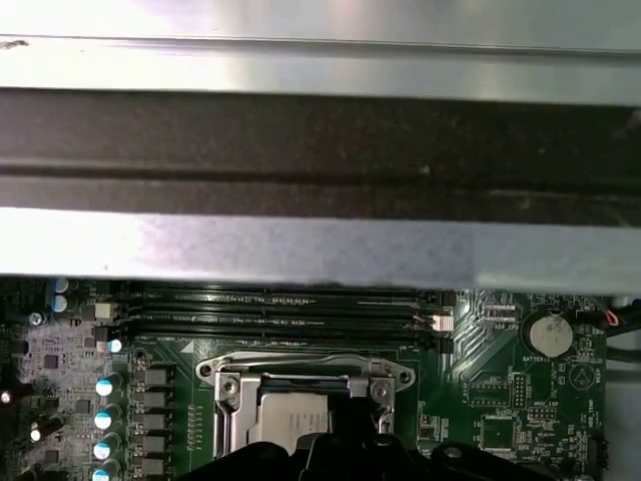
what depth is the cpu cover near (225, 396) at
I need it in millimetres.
Its depth is about 183 millimetres.
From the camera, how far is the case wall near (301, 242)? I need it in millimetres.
That's 39 millimetres.
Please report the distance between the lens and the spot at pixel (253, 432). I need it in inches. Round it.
Its depth is about 7 inches.
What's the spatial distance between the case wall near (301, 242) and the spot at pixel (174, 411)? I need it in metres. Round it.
About 0.18 metres, straight-line.
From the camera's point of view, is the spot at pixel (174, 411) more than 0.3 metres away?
Nope
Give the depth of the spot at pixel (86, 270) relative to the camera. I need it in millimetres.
The depth is 40 millimetres.
